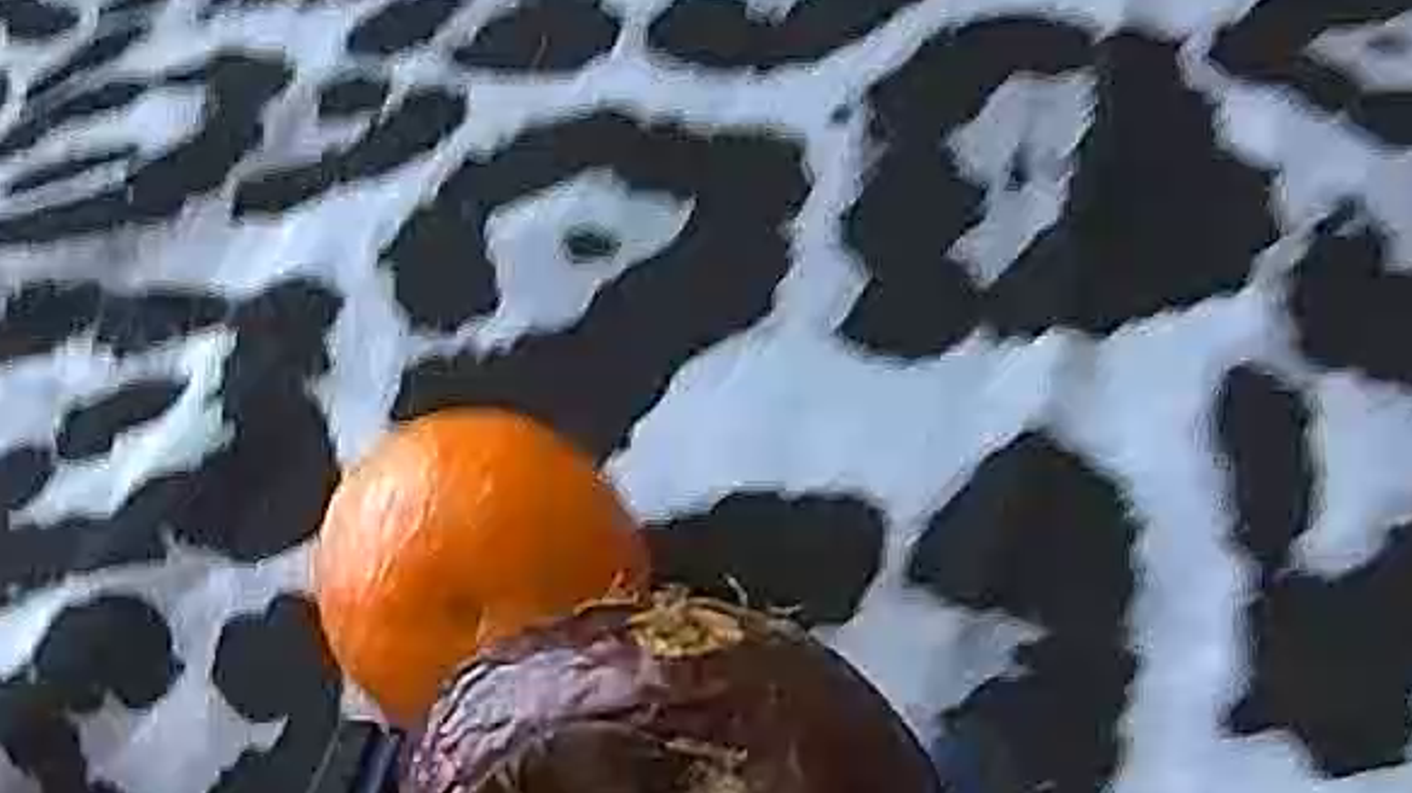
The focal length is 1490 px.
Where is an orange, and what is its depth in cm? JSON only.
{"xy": [475, 525], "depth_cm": 16.6}
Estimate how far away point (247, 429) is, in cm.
22.7
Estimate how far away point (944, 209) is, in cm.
22.3
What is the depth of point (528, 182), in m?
0.250
